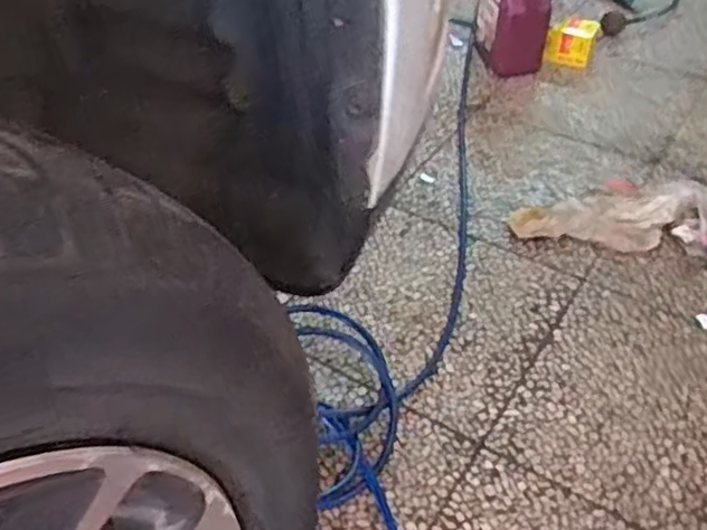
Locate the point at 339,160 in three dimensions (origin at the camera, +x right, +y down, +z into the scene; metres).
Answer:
(-0.009, -0.063, 0.443)

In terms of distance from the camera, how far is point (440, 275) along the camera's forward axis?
4.014 feet

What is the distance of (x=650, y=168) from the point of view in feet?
4.616

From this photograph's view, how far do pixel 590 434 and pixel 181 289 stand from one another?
837 millimetres

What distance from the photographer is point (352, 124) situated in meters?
0.412

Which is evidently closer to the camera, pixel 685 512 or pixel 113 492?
pixel 113 492

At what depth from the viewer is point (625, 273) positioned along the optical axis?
1211 millimetres

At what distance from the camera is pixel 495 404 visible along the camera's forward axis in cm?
104.1

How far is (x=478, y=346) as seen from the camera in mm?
1118

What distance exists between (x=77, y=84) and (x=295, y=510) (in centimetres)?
32.9

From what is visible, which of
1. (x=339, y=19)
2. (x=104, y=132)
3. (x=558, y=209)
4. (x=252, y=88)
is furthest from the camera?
(x=558, y=209)

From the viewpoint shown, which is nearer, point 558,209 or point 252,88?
point 252,88

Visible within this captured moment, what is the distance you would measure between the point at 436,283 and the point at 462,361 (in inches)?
6.47

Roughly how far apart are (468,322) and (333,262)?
2.233 ft

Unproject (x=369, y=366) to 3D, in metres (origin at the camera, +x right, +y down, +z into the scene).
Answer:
(0.023, 0.149, 1.068)

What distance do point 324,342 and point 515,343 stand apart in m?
0.291

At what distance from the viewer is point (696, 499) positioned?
36.83 inches

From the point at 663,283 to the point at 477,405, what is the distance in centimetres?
40.3

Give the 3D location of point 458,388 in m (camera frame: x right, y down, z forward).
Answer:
(0.151, 0.180, 1.060)

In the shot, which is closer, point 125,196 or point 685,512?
point 125,196

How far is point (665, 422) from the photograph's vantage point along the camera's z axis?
3.315 feet

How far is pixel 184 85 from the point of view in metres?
0.496

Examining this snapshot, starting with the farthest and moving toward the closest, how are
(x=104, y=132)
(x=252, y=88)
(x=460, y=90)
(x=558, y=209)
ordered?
(x=460, y=90)
(x=558, y=209)
(x=104, y=132)
(x=252, y=88)
